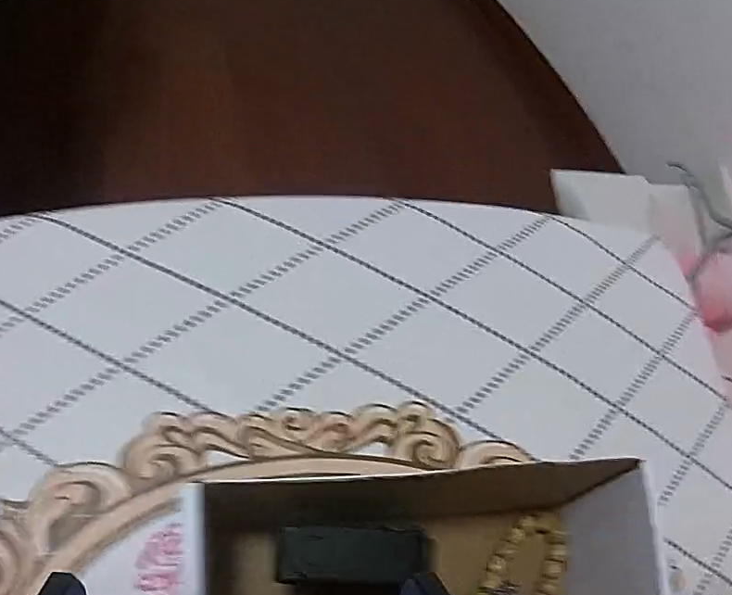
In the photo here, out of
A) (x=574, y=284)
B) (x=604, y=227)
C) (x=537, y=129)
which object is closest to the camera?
(x=574, y=284)

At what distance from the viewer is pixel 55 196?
0.87m

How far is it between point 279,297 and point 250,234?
0.143 ft

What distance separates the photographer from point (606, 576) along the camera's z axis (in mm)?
213

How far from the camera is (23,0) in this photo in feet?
4.04

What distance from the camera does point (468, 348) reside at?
299mm

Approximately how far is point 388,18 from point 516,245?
4.158ft

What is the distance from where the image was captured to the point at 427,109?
3.892ft

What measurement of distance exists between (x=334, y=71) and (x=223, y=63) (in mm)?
237

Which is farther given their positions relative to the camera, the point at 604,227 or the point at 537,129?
the point at 537,129

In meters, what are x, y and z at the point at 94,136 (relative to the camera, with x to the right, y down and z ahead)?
(-0.483, -0.326, 0.959)

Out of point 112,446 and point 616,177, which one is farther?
point 616,177

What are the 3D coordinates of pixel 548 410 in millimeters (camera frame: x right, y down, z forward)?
(99, 55, 291)

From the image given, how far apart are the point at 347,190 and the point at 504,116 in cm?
49.2

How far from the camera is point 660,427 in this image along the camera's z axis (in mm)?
305

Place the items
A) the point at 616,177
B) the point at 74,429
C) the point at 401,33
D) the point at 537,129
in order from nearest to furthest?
1. the point at 74,429
2. the point at 616,177
3. the point at 537,129
4. the point at 401,33

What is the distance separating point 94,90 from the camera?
103.4 cm

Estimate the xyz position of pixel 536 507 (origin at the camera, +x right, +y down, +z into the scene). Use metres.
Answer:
(0.084, 0.092, 0.246)

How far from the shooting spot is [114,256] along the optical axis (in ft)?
0.93

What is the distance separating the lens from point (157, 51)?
1.14 metres

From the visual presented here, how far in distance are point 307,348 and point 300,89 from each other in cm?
98.0

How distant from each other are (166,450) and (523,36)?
1.44 metres

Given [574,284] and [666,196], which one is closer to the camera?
[574,284]
